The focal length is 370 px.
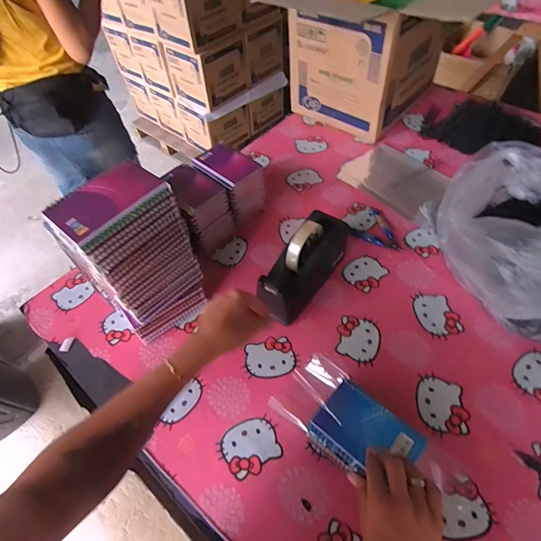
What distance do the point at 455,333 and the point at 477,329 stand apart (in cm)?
3.8

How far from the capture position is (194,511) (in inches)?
19.88

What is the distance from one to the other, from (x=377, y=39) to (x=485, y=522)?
2.974 feet

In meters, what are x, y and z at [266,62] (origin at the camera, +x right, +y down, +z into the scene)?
(-0.027, -1.270, 2.235)

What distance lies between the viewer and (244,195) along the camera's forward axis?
2.581ft

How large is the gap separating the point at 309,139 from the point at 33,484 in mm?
936

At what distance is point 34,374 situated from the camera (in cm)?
172.1

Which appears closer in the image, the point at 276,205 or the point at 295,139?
the point at 276,205

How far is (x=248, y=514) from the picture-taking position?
0.50m

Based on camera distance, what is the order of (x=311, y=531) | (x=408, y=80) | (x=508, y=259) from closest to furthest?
1. (x=311, y=531)
2. (x=508, y=259)
3. (x=408, y=80)

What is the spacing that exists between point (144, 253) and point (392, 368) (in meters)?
0.43

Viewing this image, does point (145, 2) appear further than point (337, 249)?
Yes

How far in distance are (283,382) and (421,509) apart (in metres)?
0.26

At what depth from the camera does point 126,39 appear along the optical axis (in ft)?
7.59

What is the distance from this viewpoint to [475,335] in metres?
0.63

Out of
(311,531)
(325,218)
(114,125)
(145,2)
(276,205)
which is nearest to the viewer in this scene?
(311,531)

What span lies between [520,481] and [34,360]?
1920 millimetres

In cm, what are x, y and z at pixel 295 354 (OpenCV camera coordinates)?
(4.3, 14.4, 62.8)

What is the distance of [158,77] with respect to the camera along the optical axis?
2291 mm

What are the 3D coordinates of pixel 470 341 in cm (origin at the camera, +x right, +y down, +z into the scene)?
(33.9, 12.0, 62.1)

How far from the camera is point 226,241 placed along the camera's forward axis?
0.81 m

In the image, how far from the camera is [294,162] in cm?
95.6

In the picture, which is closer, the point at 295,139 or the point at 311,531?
the point at 311,531
